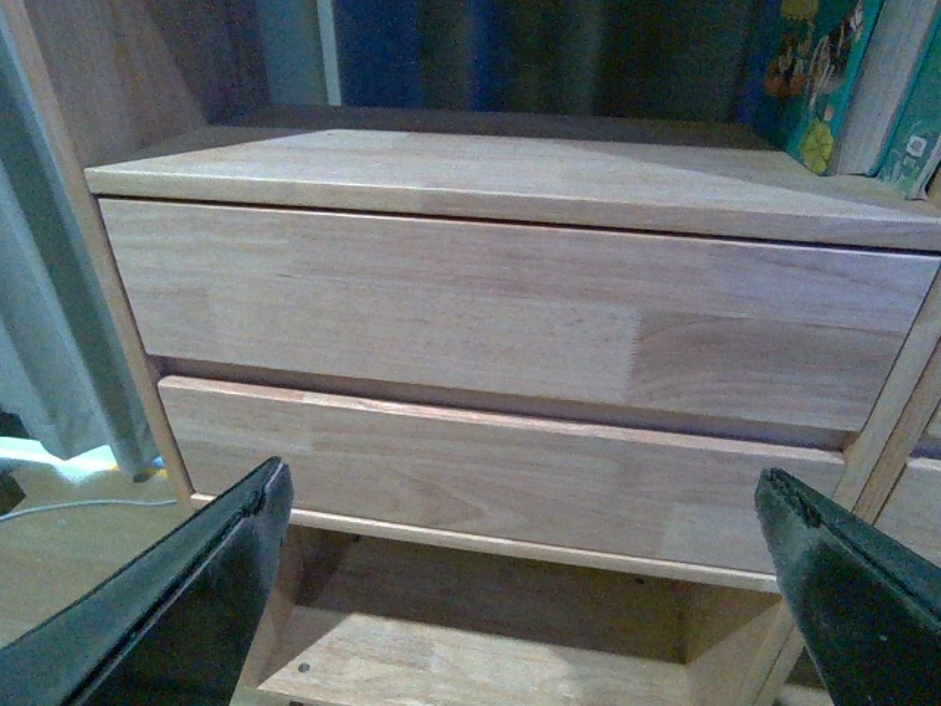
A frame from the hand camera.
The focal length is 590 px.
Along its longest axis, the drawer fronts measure 54 centimetres.
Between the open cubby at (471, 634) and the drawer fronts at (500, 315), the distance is 56 centimetres.
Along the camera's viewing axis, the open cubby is 79 centimetres out.
